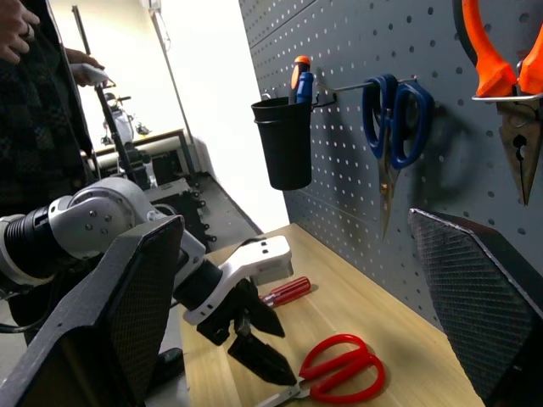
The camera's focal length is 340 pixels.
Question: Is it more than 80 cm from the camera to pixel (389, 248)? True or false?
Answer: False.

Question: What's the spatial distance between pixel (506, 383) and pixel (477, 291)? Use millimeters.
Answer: About 18 mm.

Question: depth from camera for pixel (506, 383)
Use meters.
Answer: About 0.06 m.

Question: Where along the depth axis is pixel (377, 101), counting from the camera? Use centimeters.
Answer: About 32 cm.

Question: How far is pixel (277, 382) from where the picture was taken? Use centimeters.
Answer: About 35 cm.

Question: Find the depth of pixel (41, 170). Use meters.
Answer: About 0.76 m.

